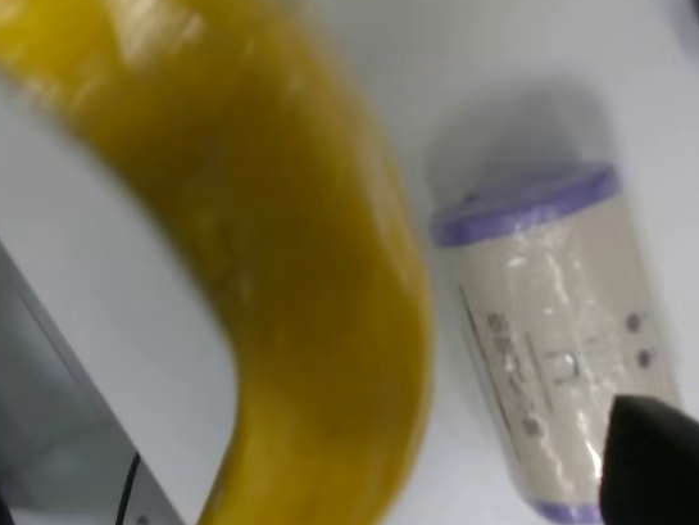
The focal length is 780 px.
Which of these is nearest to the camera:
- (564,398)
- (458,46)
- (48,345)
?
(564,398)

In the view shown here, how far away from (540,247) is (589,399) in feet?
0.171

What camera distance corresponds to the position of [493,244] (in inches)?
9.96

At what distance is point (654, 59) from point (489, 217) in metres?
0.093

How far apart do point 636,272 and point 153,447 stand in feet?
0.691

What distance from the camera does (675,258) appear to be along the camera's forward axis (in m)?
0.301

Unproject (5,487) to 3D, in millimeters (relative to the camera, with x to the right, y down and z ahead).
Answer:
(-236, 155, 539)

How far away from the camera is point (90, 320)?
13.07 inches

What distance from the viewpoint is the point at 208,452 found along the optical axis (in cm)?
33.8

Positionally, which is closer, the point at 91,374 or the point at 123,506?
the point at 91,374

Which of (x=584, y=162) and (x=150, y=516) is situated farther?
(x=150, y=516)

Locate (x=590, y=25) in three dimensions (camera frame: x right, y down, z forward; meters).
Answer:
(0.086, -0.085, 0.289)

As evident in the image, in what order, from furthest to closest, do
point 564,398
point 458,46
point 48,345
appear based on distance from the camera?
point 48,345, point 458,46, point 564,398

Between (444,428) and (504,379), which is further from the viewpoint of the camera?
(444,428)

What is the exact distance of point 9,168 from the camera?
0.323m

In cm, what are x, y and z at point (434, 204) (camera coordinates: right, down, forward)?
(3.3, -2.2, 30.7)

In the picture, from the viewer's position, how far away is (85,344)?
334 millimetres

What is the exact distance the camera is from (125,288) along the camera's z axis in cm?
32.8

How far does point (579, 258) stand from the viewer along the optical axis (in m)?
0.249

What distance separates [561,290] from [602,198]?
0.106ft

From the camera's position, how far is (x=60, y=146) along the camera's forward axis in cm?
31.9

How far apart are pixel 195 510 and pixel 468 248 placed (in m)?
0.178

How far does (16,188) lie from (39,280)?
1.53 inches
